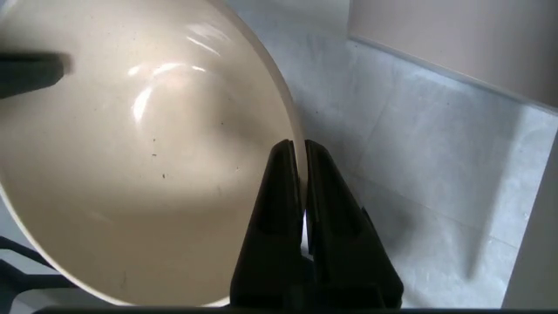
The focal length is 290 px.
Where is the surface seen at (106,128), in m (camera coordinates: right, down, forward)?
(-0.106, -0.018, 0.176)

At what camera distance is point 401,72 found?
63.8cm

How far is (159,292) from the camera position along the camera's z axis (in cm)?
14.7

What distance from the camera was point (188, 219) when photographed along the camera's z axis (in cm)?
17.3

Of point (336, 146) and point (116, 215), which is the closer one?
point (116, 215)

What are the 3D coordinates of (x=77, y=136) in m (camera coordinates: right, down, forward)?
(-0.120, -0.012, 0.169)

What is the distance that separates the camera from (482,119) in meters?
0.608

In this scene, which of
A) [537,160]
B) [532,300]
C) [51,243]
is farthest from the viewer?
[537,160]

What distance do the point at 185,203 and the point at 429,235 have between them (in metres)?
0.629

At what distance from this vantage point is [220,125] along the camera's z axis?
0.171 m

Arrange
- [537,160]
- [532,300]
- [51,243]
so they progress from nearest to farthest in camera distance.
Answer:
[51,243] → [532,300] → [537,160]

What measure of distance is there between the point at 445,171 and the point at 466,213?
0.101 meters

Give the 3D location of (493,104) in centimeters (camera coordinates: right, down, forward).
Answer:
(46.2, -11.4, 60.1)

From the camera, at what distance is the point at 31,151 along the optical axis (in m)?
0.155

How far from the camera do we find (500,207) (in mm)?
609

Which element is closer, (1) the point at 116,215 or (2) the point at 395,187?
(1) the point at 116,215

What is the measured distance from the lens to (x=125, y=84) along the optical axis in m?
0.172

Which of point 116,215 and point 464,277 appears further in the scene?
point 464,277

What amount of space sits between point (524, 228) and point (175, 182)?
0.738 metres

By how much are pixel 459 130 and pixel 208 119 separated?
628 millimetres

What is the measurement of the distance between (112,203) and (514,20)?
2.154 feet

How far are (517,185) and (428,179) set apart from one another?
0.580ft

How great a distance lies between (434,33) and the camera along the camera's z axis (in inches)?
20.36
